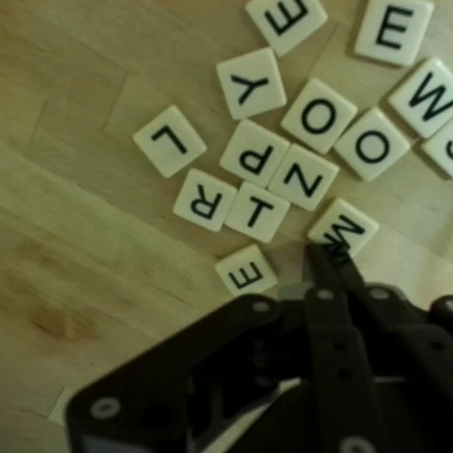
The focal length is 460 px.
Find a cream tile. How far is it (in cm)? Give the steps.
Location: (371, 145)
Endpoints: (350, 165), (393, 125)
Size in pixels = sqrt((393 - 350)^2 + (165 - 125)^2) = 59 px
Physical size ≈ 1.9 cm
Depth = focal length * physical size / size in pixels = 460 * 1.9 / 59 = 14.8 cm
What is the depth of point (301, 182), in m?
0.160
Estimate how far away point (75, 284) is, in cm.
18.9
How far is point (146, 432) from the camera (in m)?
0.087
